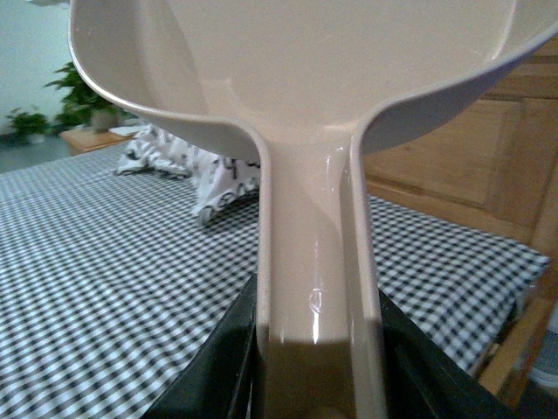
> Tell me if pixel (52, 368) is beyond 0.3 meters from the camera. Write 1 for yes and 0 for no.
1
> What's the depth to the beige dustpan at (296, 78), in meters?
0.182 meters
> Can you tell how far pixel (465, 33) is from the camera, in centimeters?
16.8 centimeters
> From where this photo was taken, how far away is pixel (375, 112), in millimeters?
93 millimeters
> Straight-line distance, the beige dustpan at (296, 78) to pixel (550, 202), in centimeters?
61.4 centimeters
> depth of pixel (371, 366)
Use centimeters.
7.4 centimeters
